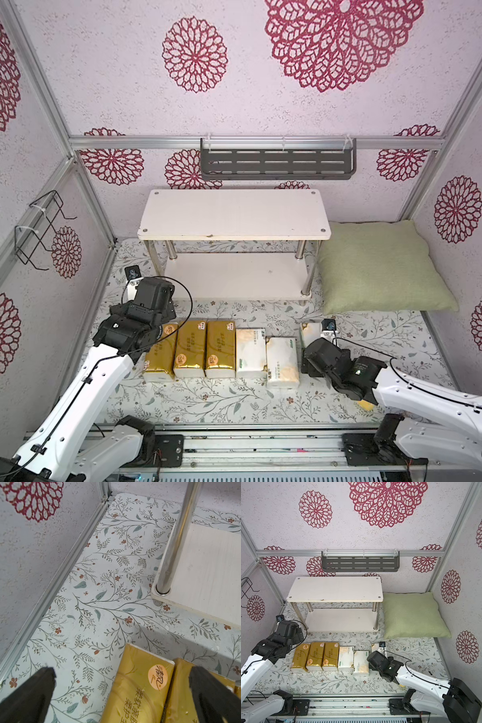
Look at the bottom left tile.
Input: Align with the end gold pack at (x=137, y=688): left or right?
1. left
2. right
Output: 2
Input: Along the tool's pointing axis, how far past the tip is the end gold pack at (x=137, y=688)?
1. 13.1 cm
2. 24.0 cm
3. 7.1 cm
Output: 3
